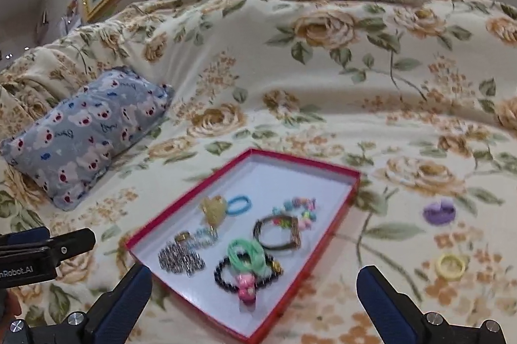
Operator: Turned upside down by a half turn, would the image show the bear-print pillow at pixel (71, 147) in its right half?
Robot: Yes
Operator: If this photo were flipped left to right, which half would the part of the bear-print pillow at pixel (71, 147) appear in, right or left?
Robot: Right
